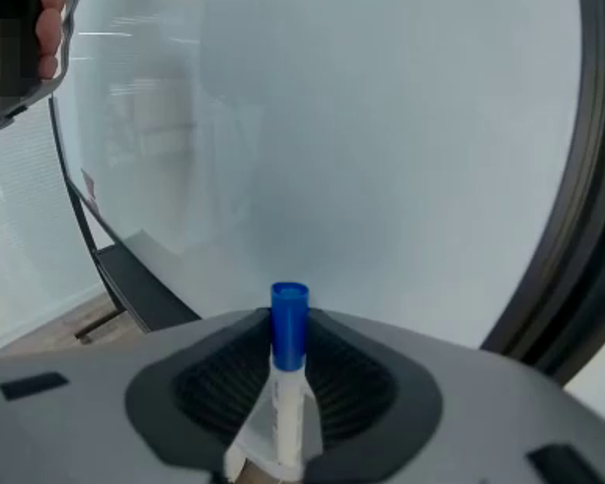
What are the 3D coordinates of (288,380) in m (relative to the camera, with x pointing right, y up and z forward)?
(-0.007, -0.075, 0.123)

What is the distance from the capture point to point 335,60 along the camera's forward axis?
0.076 metres

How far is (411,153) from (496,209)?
1.52 inches

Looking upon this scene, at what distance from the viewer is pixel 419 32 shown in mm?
57

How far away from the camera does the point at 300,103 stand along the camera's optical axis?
0.304 ft

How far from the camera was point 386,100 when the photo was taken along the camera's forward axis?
0.249 ft

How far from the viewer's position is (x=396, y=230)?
10.0 cm

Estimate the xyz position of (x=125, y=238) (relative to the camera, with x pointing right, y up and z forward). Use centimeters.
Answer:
(-25.3, -0.4, 29.2)

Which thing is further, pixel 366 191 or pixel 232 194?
pixel 232 194

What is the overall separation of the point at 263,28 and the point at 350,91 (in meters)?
0.055

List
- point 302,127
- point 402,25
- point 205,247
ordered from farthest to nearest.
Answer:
point 205,247 → point 302,127 → point 402,25

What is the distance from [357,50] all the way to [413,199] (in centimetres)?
6.3

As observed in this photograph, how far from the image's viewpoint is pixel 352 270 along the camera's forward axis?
0.122m

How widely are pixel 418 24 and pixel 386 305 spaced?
0.410 ft

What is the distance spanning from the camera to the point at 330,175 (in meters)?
0.103

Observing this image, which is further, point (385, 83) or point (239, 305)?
point (239, 305)

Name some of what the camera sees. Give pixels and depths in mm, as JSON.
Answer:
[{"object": "marker", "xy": [285, 375], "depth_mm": 123}, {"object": "whiteboard", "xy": [379, 78], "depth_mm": 73}]

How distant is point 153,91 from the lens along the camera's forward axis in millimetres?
139
